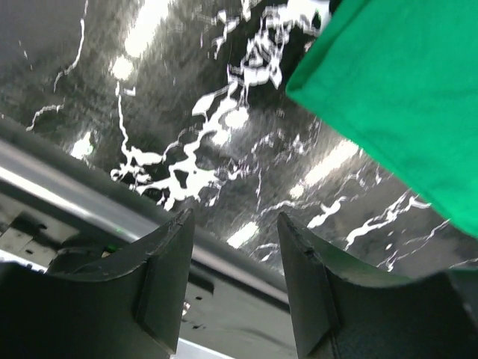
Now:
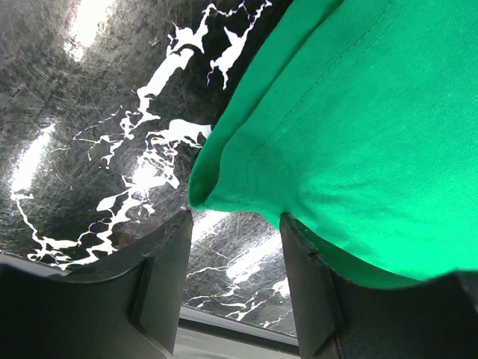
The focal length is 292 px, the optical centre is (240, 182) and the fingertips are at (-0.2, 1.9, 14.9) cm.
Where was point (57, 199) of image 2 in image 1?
[157, 96]
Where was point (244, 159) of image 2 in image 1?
[356, 52]
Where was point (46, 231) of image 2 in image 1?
[136, 139]
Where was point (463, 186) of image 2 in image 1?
out of view
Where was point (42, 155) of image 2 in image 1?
[157, 36]
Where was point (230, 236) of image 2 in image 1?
[318, 157]
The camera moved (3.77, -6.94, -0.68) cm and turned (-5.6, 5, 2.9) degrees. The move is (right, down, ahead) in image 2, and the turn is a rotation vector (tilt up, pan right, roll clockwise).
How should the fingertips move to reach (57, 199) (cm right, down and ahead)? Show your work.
In image 1: (157, 96)
Lens distortion: small
With the camera's turn undone = (157, 96) rotated by (5.6, -5, -2.9) degrees = (120, 66)
Parallax in y = 66 - 199 = -133 px
Pixels from centre = 66 - 182 = -116 px
Depth = (focal length × move down - pixels from centre × move ahead) / parallax = (292 × (-6.94) - (-116) × (-0.68)) / (-133) = (-2026.48 - 78.88) / (-133) = -2105.36 / (-133) = 15.8 cm
Right of the camera = (x - centre x) × depth / focal length = (57 - 240) × 15.8 / 292 = -9.9 cm
Down from the camera = (y - centre y) × depth / focal length = (199 - 182) × 15.8 / 292 = 0.9 cm
Offset = (right, down, depth) - fingertips = (-9.9, 0.9, 15.8) - (-0.2, 1.9, 14.9) = (-9.7, -1.0, 0.9) cm
Between the fingers? no
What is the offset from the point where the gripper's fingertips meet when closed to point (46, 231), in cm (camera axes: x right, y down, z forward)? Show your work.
In image 1: (136, 139)
Lens distortion: small
With the camera's turn undone = (136, 139) rotated by (5.6, -5, -2.9) degrees = (101, 113)
Parallax in y = 113 - 231 = -118 px
Pixels from centre = 113 - 182 = -69 px
Depth = (focal length × move down - pixels from centre × move ahead) / parallax = (292 × (-6.94) - (-69) × (-0.68)) / (-118) = (-2026.48 - 46.92) / (-118) = -2073.4 / (-118) = 17.6 cm
Right of the camera = (x - centre x) × depth / focal length = (46 - 240) × 17.6 / 292 = -11.7 cm
Down from the camera = (y - centre y) × depth / focal length = (231 - 182) × 17.6 / 292 = 3.0 cm
Offset = (right, down, depth) - fingertips = (-11.7, 3.0, 17.6) - (-0.2, 1.9, 14.9) = (-11.5, 1.1, 2.7) cm
Between the fingers? no
